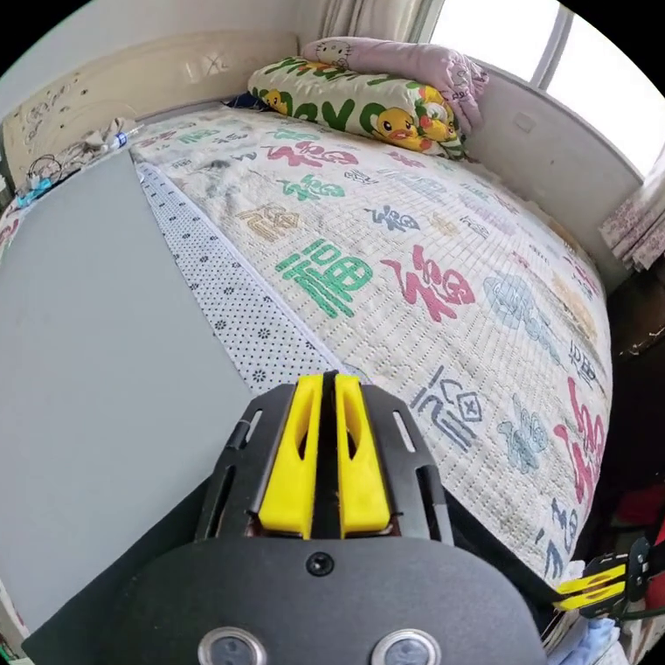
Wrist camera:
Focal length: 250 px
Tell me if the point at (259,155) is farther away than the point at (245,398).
Yes.

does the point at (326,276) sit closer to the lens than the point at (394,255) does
Yes.

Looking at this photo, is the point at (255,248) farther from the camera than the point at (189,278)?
Yes.

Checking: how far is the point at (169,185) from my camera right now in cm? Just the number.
44.9

